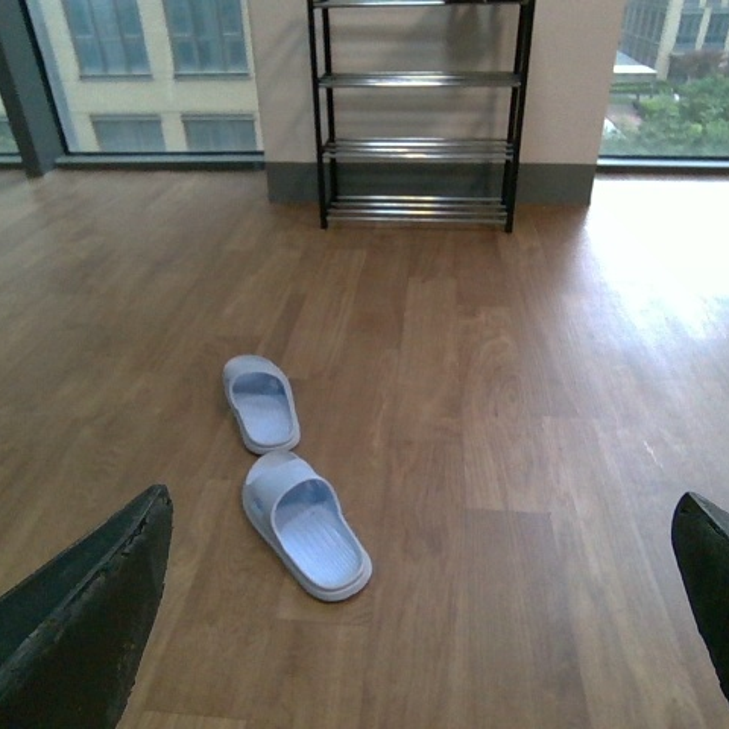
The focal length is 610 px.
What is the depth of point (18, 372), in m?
1.051
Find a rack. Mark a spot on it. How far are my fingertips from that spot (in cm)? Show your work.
Where the fingertips would meet: pixel (421, 507), depth: about 10.0 cm
Rack: pixel (492, 208), depth: about 172.0 cm
Ahead = object depth - fingertip depth = 172.0 - 10.0 = 162.0 cm
Right of the fingertips: about 33.0 cm
Down from the fingertips: about -48.6 cm
Straight-line distance = sqrt(ahead^2 + right^2 + down^2) = sqrt(162.0^2 + 33.0^2 + (-48.6)^2) = 172.3 cm
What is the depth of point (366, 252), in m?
1.479
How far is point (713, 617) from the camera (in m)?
0.088
